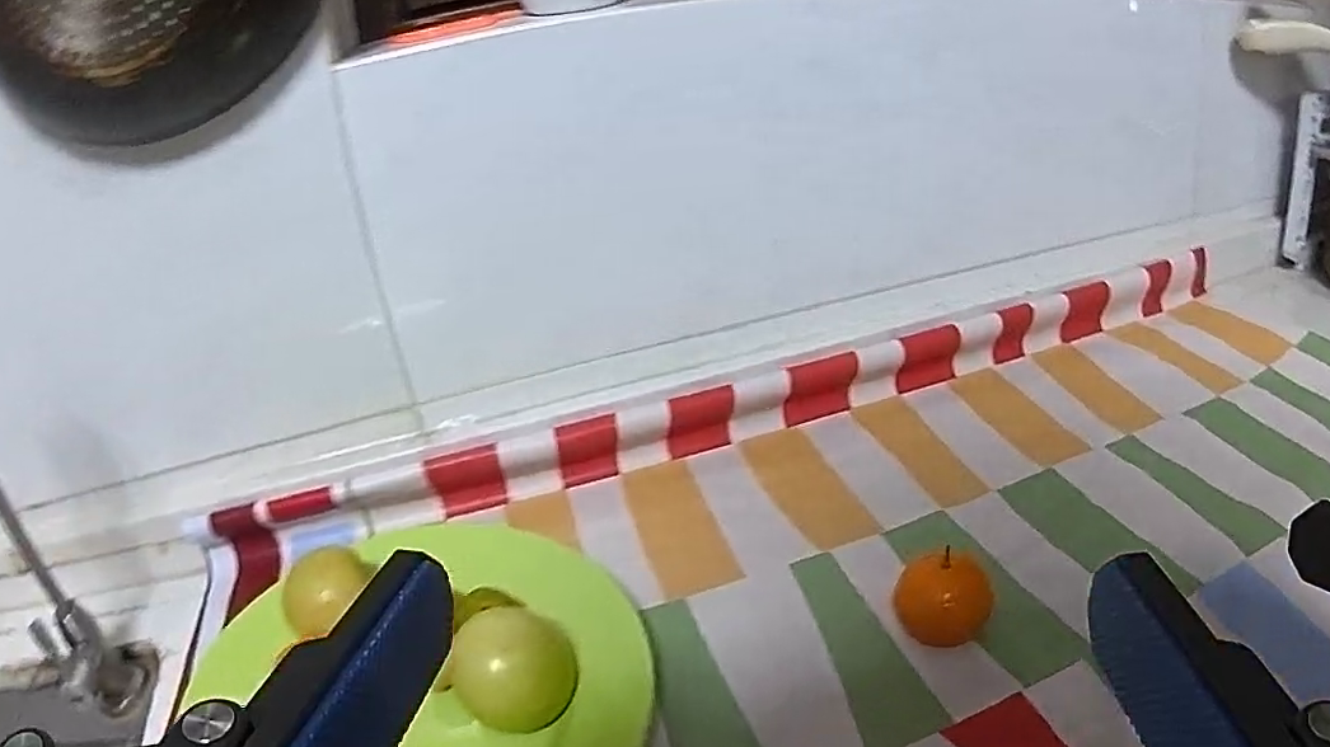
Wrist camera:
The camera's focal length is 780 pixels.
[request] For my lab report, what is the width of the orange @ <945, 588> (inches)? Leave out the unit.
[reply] 1.5
